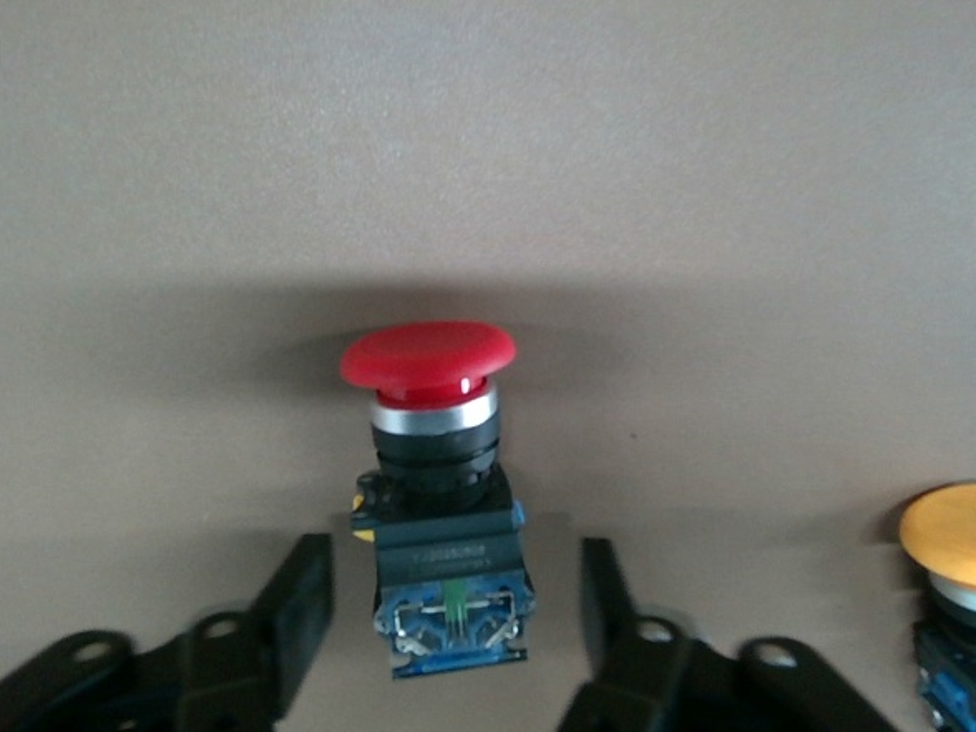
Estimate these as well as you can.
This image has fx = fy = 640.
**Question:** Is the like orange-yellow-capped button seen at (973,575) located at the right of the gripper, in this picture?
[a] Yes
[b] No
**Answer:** a

